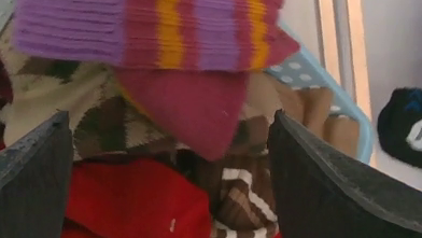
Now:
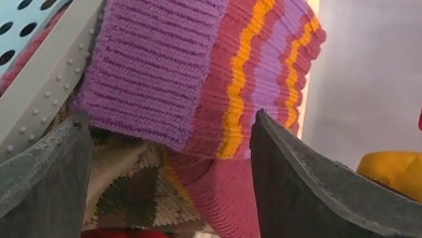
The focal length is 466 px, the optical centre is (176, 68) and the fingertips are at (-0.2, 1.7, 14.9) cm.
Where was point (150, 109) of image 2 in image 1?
[78, 30]
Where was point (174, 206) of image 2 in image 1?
[143, 127]
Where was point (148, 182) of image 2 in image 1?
[117, 110]
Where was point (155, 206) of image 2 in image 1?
[125, 130]
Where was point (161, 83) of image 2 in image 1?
[83, 6]
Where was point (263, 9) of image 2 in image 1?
out of view
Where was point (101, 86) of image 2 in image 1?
[28, 17]
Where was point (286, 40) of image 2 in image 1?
out of view
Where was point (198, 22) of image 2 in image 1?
out of view
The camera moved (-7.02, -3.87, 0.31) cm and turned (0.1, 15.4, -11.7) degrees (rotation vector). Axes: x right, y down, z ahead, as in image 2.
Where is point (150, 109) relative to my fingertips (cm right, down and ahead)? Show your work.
In image 1: (78, 30)
Lens distortion: small
Without the rotation = (78, 30) rotated by (-0.1, -15.4, 11.7) degrees = (-52, -7)
Disparity in x = -52 - 150 = -202 px
Pixels from centre = -52 - 176 = -228 px
Depth = (focal length * move right - pixels from centre * move ahead) / disparity = (466 * (-7.02) - (-228) * 0.31) / (-202) = (-3271.32 - (-70.68)) / (-202) = -3200.64 / (-202) = 15.8 cm
Right of the camera = (x - centre x) * depth / focal length = (150 - 176) * 15.8 / 466 = -0.9 cm
Down from the camera = (y - centre y) * depth / focal length = (109 - 68) * 15.8 / 466 = 1.4 cm
Offset = (right, down, depth) - fingertips = (-0.9, 1.4, 15.8) - (-0.2, 1.7, 14.9) = (-0.7, -0.3, 0.9) cm
Would the fingertips close on that exact spot? maybe
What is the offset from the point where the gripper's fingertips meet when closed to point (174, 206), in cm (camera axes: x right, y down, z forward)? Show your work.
In image 1: (143, 127)
Lens distortion: small
Without the rotation = (143, 127) rotated by (-0.1, -15.4, 11.7) degrees = (0, 110)
Disparity in x = 0 - 174 = -174 px
Pixels from centre = 0 - 176 = -176 px
Depth = (focal length * move right - pixels from centre * move ahead) / disparity = (466 * (-7.02) - (-176) * 0.31) / (-174) = (-3271.32 - (-54.56)) / (-174) = -3216.76 / (-174) = 18.5 cm
Right of the camera = (x - centre x) * depth / focal length = (174 - 176) * 18.5 / 466 = -0.1 cm
Down from the camera = (y - centre y) * depth / focal length = (206 - 68) * 18.5 / 466 = 5.5 cm
Offset = (right, down, depth) - fingertips = (-0.1, 5.5, 18.5) - (-0.2, 1.7, 14.9) = (0.1, 3.8, 3.6) cm
Would the fingertips close on that exact spot? no
